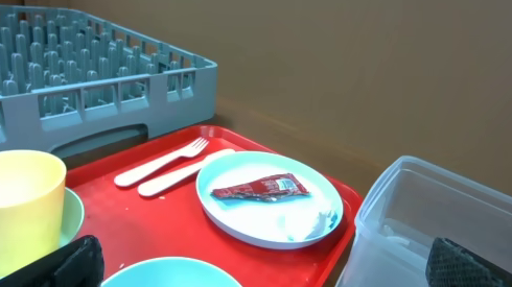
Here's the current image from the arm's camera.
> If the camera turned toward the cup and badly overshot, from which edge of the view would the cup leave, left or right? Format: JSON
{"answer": "right"}
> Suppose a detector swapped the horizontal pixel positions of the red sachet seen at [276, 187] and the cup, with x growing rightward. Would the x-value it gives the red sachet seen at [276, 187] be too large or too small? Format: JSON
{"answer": "too small"}
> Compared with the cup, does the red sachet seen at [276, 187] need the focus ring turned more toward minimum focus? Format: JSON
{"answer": "no"}
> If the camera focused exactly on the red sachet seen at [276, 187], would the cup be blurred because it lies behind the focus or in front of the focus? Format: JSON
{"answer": "in front of the focus"}
